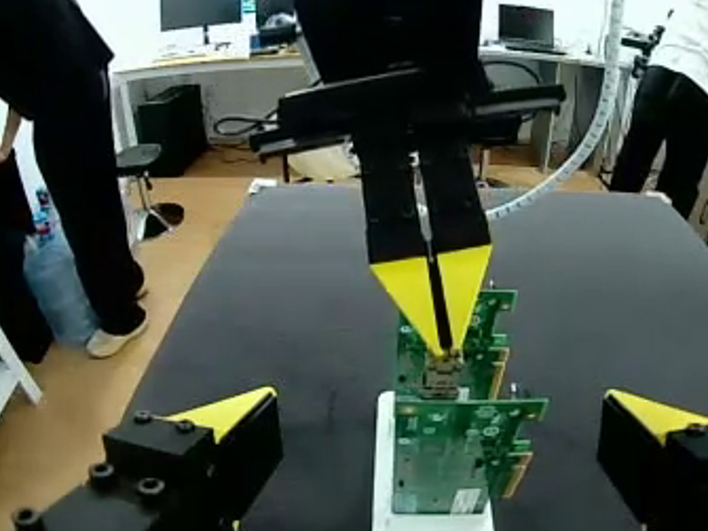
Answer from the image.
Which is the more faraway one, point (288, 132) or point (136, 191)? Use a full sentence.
Out of point (288, 132) and point (136, 191), the one further from the camera is point (136, 191).
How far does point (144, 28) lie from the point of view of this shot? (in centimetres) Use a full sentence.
Point (144, 28) appears at a camera distance of 244 centimeters.
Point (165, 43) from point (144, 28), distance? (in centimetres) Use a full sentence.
The distance separating point (165, 43) and point (144, 28) is roughly 23 centimeters.
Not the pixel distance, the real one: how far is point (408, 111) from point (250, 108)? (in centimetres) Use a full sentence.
The straight-line distance between point (408, 111) and point (250, 108) is 306 centimeters.
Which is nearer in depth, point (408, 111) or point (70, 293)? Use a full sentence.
Of point (408, 111) and point (70, 293), the camera is closer to point (408, 111).
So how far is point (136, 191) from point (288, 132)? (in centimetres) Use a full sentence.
Measured in 3D, the distance from point (136, 191) to point (288, 132) is 242 centimeters.
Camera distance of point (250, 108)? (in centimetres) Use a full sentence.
Point (250, 108) sits 296 centimeters from the camera.
